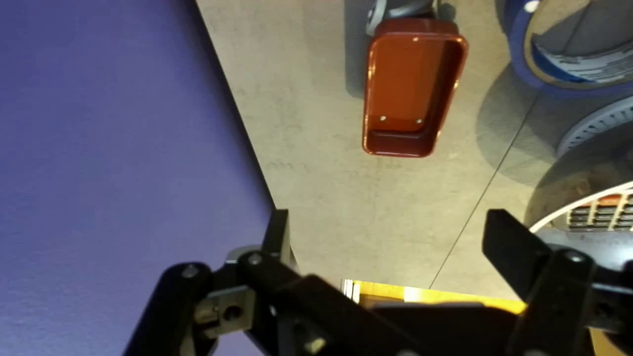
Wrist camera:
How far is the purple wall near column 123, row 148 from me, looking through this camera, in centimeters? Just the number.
22.5
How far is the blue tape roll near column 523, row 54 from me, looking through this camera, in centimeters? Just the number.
19.2
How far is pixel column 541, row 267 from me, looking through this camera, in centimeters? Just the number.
12.1
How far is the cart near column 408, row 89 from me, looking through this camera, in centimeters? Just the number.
22.4
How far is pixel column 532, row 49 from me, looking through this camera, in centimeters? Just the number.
20.4
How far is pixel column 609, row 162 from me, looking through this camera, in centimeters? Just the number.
20.0
